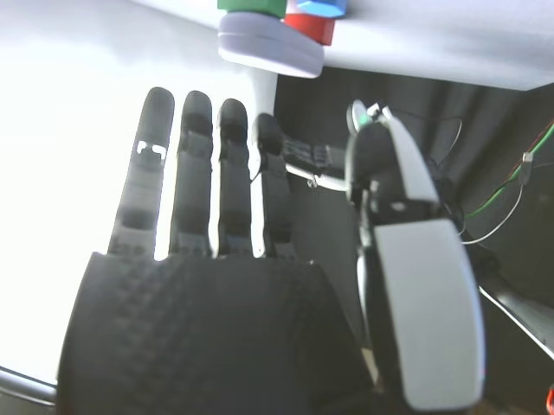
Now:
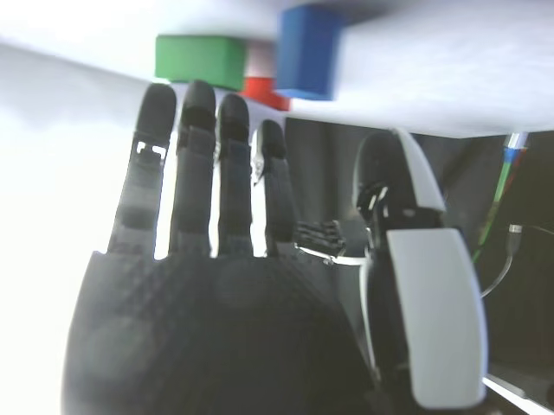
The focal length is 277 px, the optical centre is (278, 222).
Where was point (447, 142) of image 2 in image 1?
[503, 93]
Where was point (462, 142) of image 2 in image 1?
[521, 93]
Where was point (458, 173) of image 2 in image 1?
[512, 128]
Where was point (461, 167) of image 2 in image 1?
[516, 121]
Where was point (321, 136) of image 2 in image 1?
[366, 84]
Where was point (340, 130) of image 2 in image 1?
[387, 78]
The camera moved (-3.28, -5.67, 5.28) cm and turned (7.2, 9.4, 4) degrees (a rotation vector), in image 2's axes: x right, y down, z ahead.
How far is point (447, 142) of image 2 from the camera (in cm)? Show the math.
In image 1: (503, 93)
Lens distortion: too large to triangulate
Estimated depth ≈ 81.6 cm
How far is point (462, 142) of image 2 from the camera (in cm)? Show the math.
In image 1: (521, 93)
Lens distortion: too large to triangulate
Estimated depth ≈ 79.9 cm
